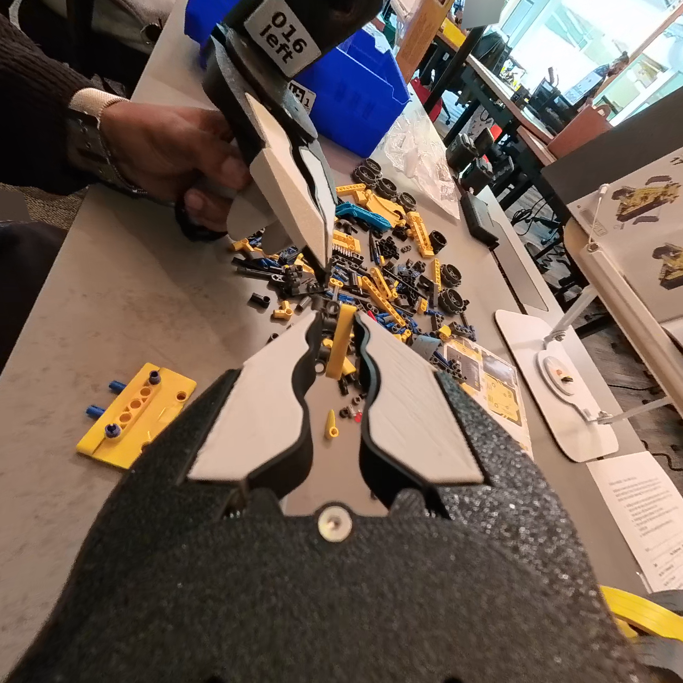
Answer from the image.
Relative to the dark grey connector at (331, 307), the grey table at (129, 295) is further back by 4.8 centimeters.
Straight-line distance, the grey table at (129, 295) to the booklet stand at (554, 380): 50.3 centimeters.
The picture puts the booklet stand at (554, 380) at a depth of 40.7 centimeters.
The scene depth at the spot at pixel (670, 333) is 26.7 centimeters.
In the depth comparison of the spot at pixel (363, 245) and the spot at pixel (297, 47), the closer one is the spot at pixel (297, 47).
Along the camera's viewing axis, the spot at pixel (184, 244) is 23.8 centimeters out.
